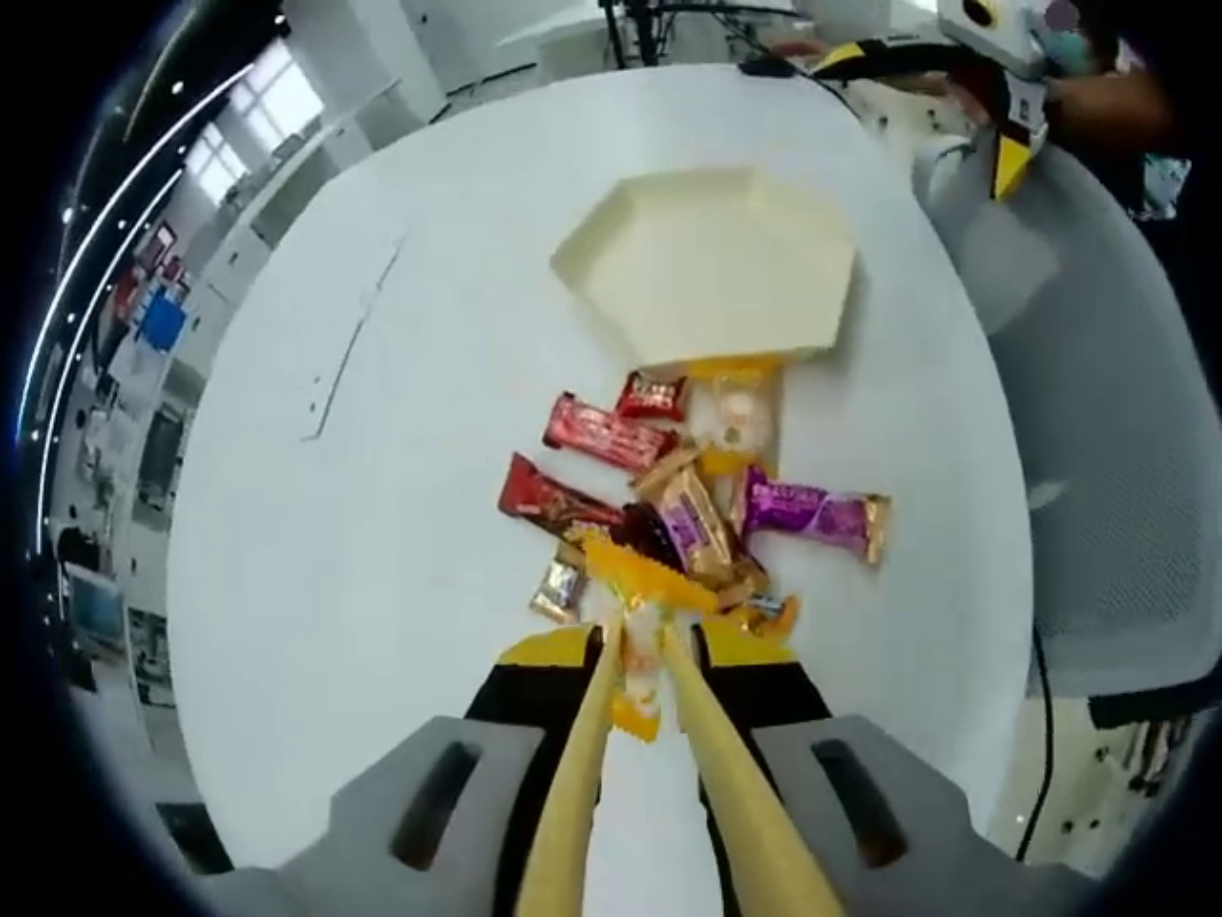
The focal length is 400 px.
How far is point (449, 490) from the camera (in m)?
0.249
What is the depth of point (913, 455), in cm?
20.4
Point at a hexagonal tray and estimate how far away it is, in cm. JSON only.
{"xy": [701, 262], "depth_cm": 27.2}
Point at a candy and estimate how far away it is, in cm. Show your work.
Position in the image: (625, 444)
Edges: (602, 459), (618, 416)
Size in pixels = √((618 - 602)² + (459 - 416)²) = 46 px
Real size ≈ 2.6 cm
Distance = focal length · real size / size in pixels = 400 · 2.6 / 46 = 22.6 cm
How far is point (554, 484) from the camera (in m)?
0.221
